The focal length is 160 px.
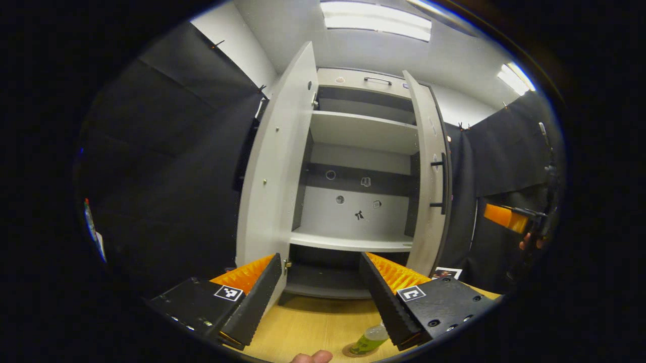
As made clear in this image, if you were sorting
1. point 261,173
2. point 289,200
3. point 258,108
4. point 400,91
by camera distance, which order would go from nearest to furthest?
point 261,173, point 289,200, point 400,91, point 258,108

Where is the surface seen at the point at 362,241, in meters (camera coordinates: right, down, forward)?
(0.133, 0.216, 0.488)

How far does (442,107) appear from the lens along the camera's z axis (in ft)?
3.951

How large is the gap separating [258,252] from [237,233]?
6.2 centimetres

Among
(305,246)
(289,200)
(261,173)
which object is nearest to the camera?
(261,173)

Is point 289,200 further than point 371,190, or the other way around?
point 371,190

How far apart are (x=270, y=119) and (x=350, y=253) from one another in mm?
656

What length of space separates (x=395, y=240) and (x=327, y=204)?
0.326 meters

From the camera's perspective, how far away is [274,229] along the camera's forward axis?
27.4 centimetres

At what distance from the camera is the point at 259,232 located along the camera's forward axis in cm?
21.2

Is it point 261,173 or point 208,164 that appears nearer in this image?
point 261,173

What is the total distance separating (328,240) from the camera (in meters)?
0.447

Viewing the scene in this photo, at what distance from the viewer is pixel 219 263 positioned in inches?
27.89

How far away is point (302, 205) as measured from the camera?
65.9cm

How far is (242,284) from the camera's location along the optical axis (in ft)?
0.269

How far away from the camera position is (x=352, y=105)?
0.599m

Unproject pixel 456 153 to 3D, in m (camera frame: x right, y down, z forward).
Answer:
(0.954, -0.244, 0.822)

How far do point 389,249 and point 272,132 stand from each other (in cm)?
44.5

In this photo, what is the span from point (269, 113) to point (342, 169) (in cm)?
51.2

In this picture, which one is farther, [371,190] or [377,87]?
[371,190]

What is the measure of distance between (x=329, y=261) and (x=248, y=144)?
3.081 feet

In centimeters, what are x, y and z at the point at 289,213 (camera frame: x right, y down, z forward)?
(-7.8, 8.2, 37.5)

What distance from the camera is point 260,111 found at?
1.039 m
